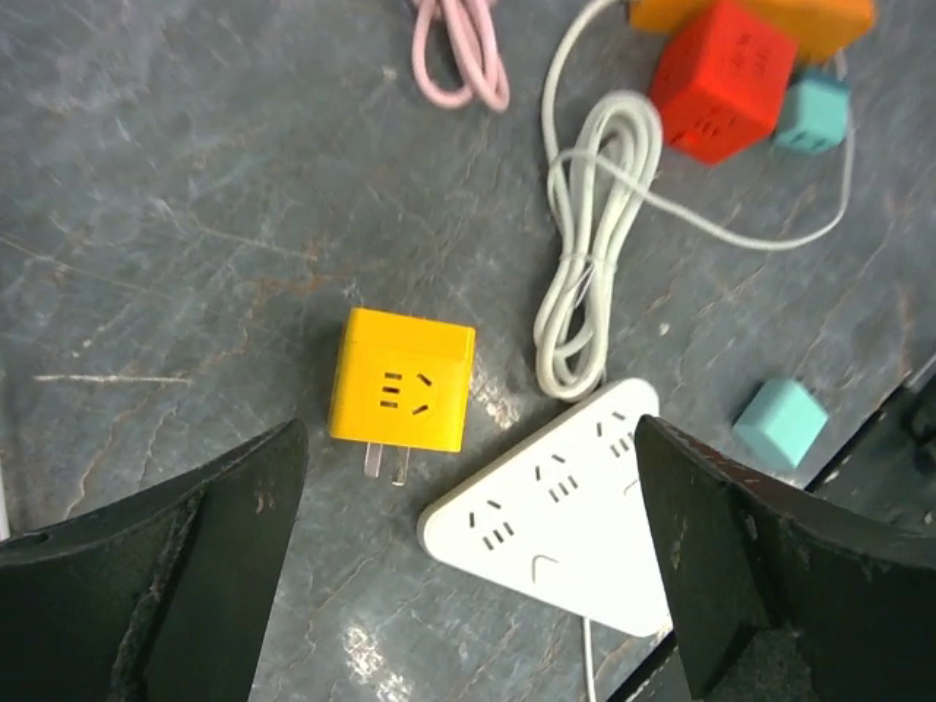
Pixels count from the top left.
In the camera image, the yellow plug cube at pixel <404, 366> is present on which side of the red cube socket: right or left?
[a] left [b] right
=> a
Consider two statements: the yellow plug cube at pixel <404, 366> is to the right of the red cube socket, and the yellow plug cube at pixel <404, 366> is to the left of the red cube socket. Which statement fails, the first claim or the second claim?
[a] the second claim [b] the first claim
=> b
